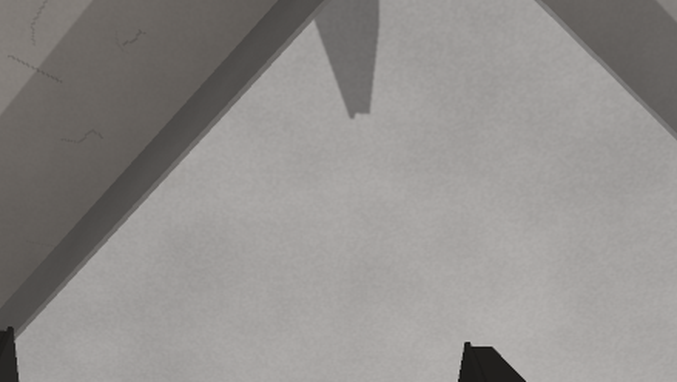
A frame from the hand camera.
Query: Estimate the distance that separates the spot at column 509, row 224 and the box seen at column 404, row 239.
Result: 2.0 centimetres.
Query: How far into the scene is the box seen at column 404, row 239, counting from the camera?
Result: 17.0 centimetres.
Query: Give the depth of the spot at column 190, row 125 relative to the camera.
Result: 16.8 centimetres.
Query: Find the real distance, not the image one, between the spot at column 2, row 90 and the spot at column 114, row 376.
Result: 6.6 centimetres.
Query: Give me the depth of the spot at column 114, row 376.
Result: 18.0 centimetres.
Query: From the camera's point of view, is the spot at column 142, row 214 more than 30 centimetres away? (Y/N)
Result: N.
